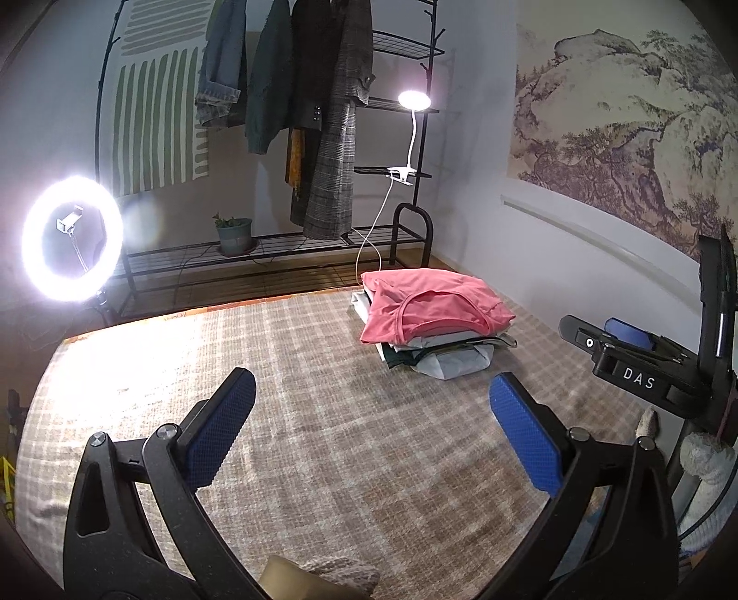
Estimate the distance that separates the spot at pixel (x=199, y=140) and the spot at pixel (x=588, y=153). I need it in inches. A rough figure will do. 57
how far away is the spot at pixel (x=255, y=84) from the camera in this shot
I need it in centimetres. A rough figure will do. 62
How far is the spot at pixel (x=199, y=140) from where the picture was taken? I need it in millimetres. 777
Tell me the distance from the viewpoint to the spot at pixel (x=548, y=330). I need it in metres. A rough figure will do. 0.59
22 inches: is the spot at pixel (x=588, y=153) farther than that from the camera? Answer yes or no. yes
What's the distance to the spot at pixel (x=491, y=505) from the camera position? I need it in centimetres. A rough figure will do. 24
